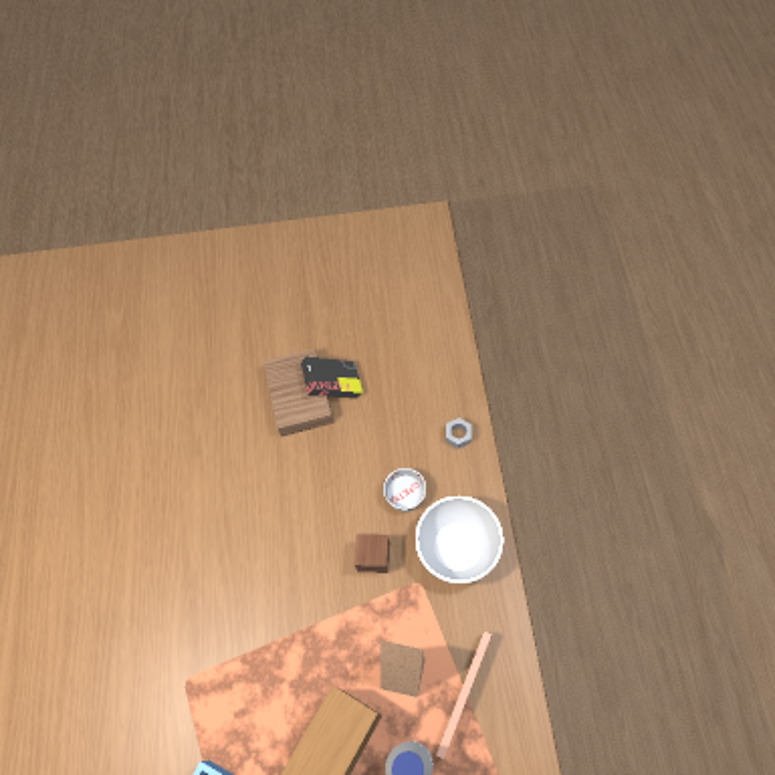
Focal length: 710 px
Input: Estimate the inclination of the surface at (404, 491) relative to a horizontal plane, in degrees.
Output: 0
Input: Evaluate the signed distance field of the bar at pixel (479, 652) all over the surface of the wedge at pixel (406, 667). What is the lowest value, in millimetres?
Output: 41
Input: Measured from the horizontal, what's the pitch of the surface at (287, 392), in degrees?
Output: 0
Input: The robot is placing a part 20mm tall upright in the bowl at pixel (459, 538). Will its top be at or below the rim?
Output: yes
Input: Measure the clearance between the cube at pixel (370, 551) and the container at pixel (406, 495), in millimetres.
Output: 37
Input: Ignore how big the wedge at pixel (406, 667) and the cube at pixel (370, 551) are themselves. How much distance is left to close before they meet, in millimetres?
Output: 88
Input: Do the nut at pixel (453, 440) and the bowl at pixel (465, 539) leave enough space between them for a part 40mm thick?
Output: yes
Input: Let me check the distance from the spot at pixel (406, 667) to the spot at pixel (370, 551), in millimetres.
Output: 137
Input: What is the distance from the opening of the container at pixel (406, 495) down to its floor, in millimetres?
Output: 17
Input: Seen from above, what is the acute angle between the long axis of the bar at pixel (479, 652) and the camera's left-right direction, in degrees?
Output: 65
